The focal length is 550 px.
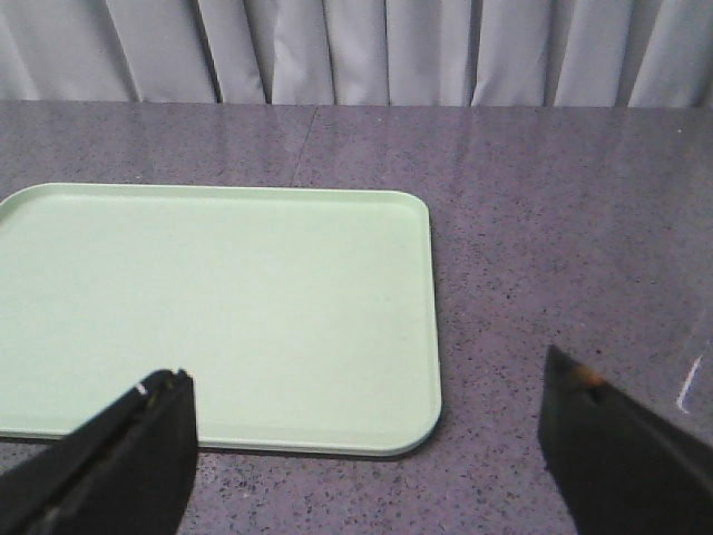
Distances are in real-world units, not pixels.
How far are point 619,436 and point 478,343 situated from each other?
28.2 centimetres

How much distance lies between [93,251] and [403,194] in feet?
0.862

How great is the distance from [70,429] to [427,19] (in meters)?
0.553

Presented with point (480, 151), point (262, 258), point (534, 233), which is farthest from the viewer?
point (480, 151)

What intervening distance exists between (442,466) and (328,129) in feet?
1.441

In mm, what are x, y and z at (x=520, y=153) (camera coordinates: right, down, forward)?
(178, -107, 582)

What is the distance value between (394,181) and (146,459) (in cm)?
46.3

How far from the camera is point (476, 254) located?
43.8cm

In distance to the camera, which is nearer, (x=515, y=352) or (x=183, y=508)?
(x=183, y=508)

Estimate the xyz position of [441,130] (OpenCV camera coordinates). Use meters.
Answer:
(0.102, -0.142, 0.630)

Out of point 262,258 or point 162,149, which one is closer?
point 262,258

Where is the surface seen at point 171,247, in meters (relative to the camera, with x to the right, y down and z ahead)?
(-0.146, -0.005, 0.441)

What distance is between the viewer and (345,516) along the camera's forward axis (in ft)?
0.889

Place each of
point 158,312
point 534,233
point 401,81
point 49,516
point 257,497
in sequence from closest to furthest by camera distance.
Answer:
1. point 49,516
2. point 257,497
3. point 158,312
4. point 534,233
5. point 401,81

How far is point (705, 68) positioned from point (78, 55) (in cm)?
75.4

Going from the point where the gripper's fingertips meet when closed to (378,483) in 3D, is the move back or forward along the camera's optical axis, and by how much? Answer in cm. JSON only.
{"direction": "forward", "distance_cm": 16.8}

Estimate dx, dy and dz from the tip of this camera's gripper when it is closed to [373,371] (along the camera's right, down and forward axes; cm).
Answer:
(1.0, 4.1, 22.4)

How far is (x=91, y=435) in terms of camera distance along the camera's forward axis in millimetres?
86

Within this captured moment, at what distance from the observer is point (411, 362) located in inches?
13.62

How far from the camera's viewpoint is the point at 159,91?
710 mm

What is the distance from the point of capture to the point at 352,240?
45.0 centimetres

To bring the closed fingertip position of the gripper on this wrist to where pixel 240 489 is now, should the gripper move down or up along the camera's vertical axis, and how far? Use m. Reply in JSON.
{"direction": "down", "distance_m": 0.089}

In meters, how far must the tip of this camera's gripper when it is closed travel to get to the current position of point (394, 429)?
0.202

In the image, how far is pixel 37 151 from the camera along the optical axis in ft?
1.996

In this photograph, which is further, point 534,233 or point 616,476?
point 534,233

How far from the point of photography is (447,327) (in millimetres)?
374

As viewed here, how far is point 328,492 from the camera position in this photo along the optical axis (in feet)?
0.922
